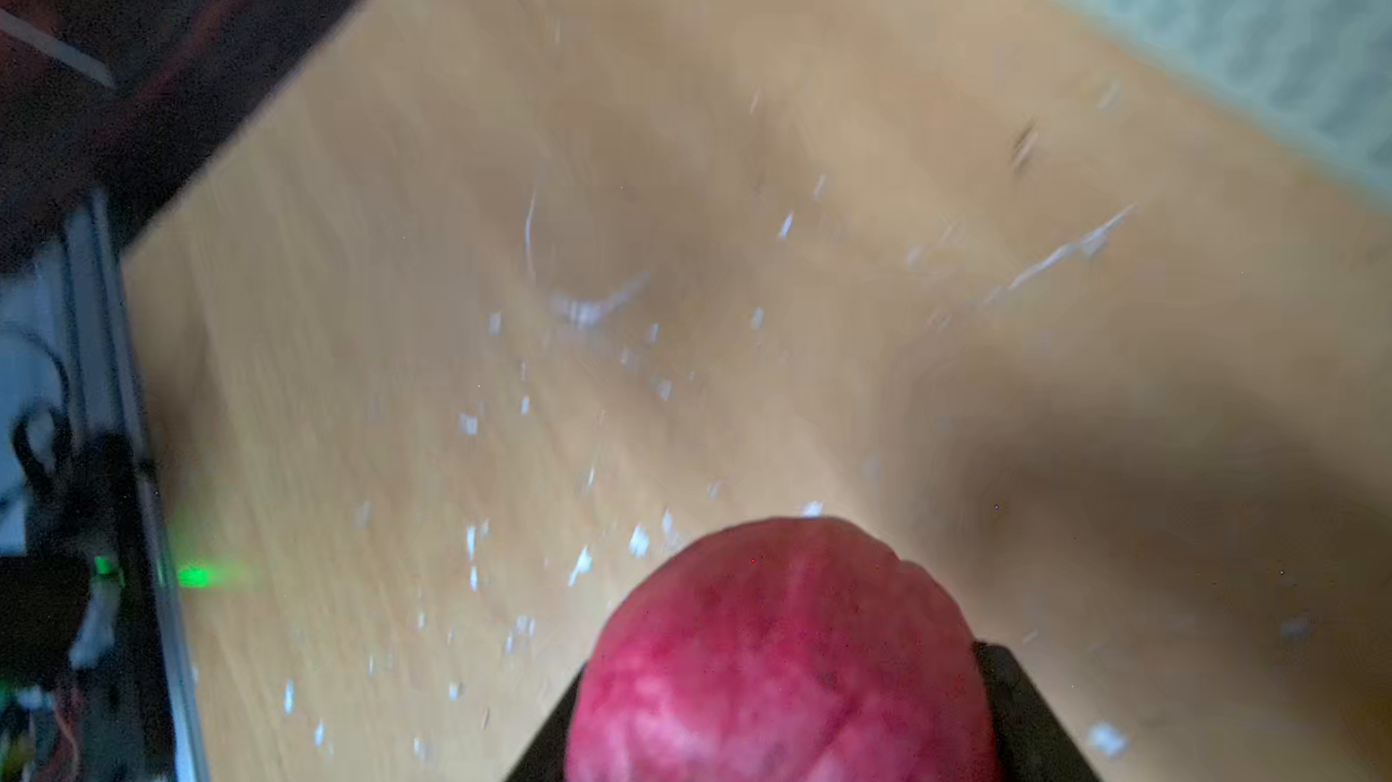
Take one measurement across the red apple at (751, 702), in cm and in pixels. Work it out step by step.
Actual size ≈ 4.9 cm
Edge pixels: (576, 702), (988, 702)
Size in pixels = 988 - 576 = 412 px
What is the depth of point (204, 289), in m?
0.379
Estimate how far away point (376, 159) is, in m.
0.355
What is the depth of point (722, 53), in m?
0.285
